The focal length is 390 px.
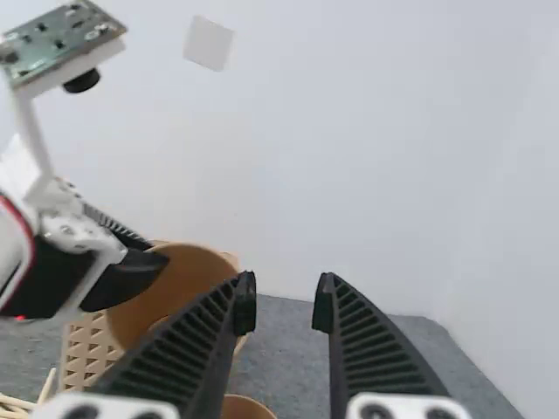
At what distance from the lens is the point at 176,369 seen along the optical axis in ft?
0.279

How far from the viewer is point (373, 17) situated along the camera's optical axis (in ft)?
1.908

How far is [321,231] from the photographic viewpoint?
0.673 m

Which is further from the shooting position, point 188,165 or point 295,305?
point 295,305

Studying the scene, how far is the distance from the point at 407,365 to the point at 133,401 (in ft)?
0.187

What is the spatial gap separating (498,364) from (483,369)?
34 millimetres

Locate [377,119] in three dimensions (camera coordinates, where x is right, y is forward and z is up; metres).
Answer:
(0.144, 0.631, 0.146)

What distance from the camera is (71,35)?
13.1cm

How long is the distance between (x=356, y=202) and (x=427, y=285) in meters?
0.234

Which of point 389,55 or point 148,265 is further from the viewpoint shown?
point 389,55

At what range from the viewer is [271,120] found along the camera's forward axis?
595 mm

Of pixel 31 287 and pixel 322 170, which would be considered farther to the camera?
pixel 322 170

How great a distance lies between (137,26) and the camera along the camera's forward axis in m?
0.518

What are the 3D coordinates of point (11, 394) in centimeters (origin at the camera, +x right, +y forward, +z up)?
(-25.7, 36.3, -17.3)

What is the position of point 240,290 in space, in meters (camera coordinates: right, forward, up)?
(-0.014, 0.117, -0.024)

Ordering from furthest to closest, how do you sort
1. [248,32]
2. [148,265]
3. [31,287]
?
[248,32], [148,265], [31,287]

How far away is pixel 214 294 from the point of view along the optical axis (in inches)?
4.49

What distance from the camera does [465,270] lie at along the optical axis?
73.1 centimetres

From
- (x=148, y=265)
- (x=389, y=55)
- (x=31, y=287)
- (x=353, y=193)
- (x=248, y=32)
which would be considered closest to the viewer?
(x=31, y=287)

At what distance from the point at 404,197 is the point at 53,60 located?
62.8 cm

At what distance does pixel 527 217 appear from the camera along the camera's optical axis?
0.621 m

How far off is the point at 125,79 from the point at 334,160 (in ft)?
1.071

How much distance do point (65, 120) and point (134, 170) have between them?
0.354 feet
